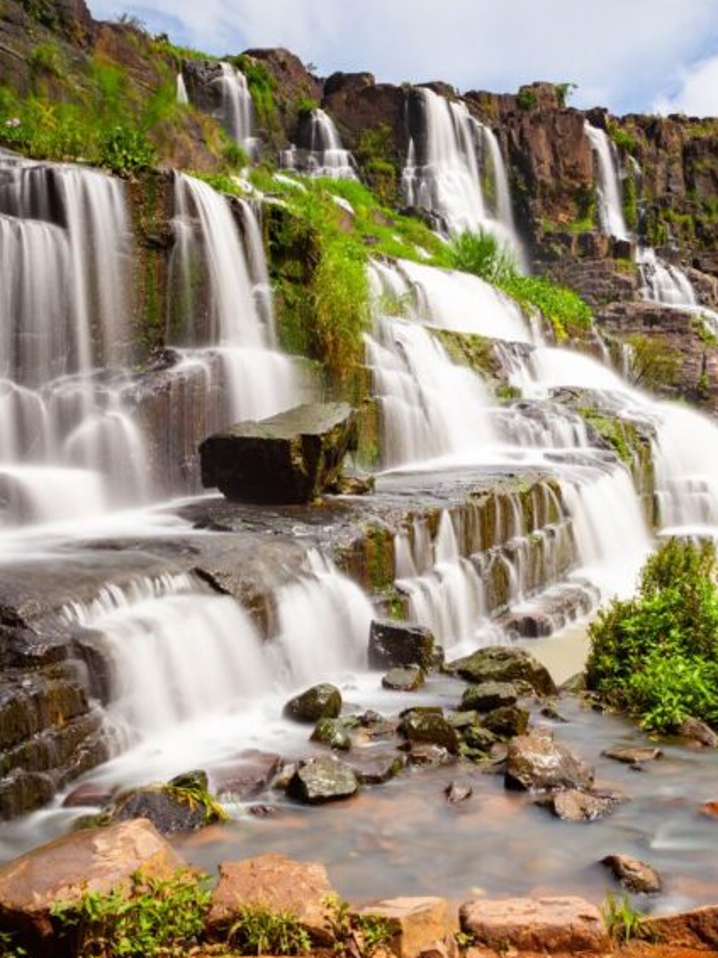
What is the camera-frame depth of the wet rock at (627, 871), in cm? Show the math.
Opposite edges: (601, 858), (661, 888)
Real size parallel to the image plane ≈ 29.2 cm
Apparent size = √((661 - 601)² + (888 - 858)²) = 67 px
Focal length ≈ 870 px
Distance = focal length · real size / apparent size = 870 · 29.2 / 67 = 379.2 cm
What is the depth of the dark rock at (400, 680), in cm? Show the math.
Opposite edges: (381, 679), (425, 679)
Real size parallel to the image plane ≈ 34.2 cm
Apparent size = 425 - 381 = 44 px
Distance = focal length · real size / apparent size = 870 · 34.2 / 44 = 676.2 cm
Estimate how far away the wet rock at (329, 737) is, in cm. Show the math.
Opposite edges: (310, 735), (352, 735)
Real size parallel to the image plane ≈ 26.7 cm
Apparent size = 352 - 310 = 42 px
Distance = focal length · real size / apparent size = 870 · 26.7 / 42 = 553.1 cm
